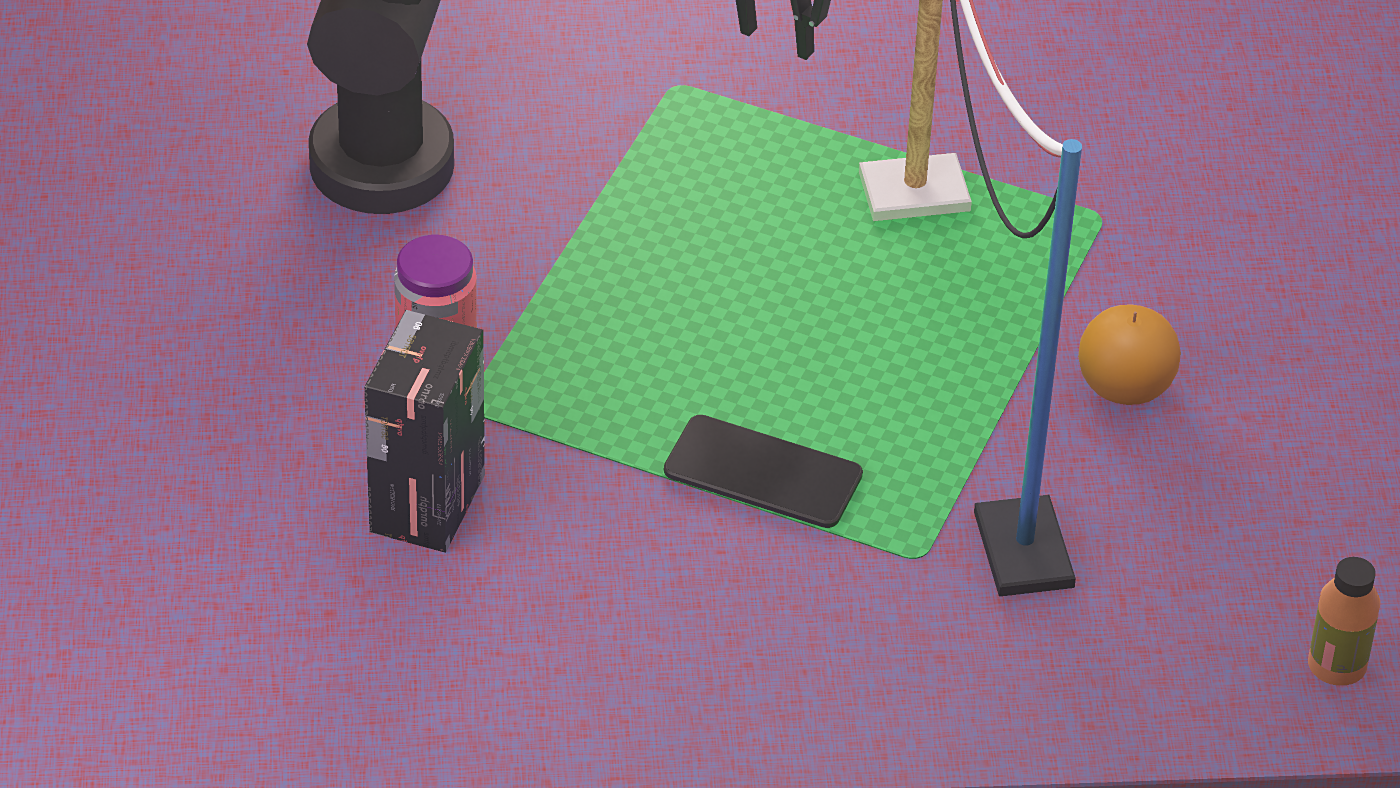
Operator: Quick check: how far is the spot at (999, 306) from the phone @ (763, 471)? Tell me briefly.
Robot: The spot at (999, 306) and the phone @ (763, 471) are 0.9 ft apart.
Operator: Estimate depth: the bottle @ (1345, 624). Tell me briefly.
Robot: From the lens, the bottle @ (1345, 624) is about 11.3 ft away.
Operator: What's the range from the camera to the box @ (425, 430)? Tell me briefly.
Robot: The box @ (425, 430) has a depth from the camera of 11.3 ft.
